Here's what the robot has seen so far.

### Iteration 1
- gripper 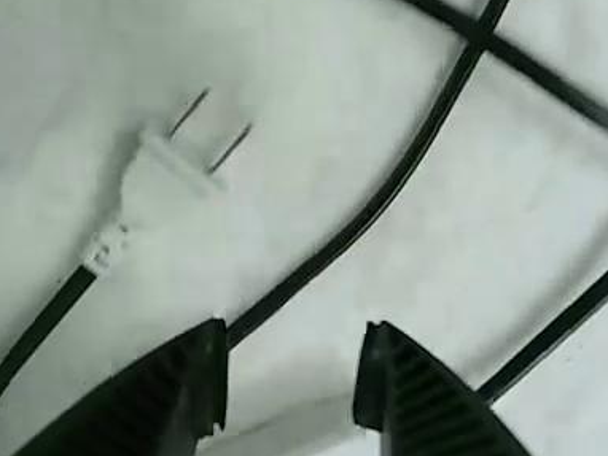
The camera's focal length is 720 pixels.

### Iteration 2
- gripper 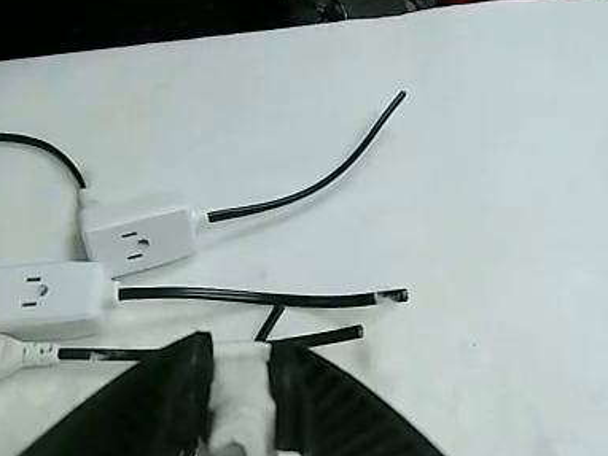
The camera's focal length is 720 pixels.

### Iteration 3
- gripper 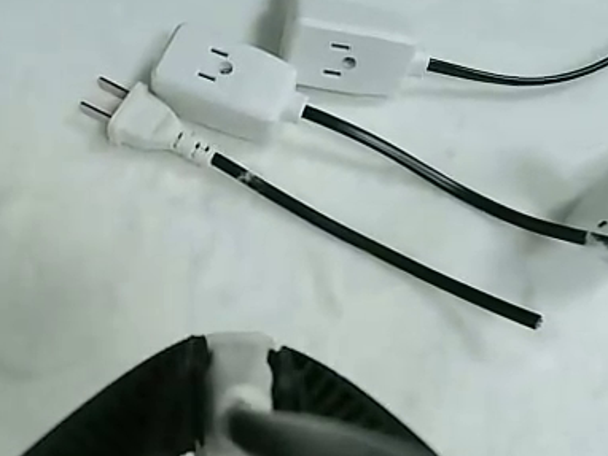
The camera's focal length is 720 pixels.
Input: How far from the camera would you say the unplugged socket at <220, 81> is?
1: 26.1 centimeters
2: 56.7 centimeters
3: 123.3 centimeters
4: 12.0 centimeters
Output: 1
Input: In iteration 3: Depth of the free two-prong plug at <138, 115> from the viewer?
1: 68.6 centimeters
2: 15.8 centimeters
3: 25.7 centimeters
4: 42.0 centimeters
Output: 3
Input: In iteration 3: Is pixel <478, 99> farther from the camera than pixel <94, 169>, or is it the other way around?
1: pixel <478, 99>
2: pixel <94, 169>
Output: 1
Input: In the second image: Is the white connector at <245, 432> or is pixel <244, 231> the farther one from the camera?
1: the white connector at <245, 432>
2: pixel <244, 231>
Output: 2
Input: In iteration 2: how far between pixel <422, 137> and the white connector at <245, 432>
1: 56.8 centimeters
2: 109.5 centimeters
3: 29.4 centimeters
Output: 3
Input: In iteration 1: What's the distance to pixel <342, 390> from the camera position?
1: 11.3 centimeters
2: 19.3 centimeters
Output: 2
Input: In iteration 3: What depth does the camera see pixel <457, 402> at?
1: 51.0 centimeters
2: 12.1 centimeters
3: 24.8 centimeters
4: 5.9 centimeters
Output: 3
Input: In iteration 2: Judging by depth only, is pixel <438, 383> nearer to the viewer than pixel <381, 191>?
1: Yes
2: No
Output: 1
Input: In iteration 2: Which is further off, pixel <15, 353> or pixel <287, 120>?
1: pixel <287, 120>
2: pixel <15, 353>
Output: 1
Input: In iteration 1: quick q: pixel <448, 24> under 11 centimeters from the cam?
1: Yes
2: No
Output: 2
